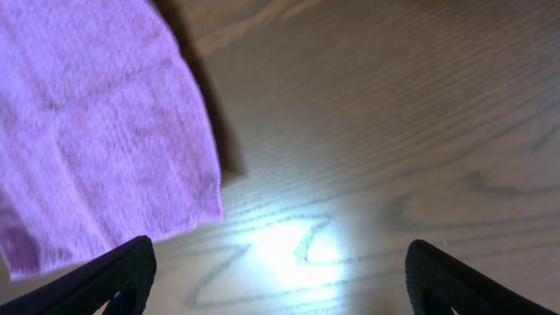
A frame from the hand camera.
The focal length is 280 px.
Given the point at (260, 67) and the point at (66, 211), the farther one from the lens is the point at (66, 211).
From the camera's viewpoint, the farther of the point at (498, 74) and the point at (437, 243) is the point at (437, 243).
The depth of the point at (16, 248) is 33 cm.
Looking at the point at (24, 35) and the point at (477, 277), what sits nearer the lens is the point at (477, 277).
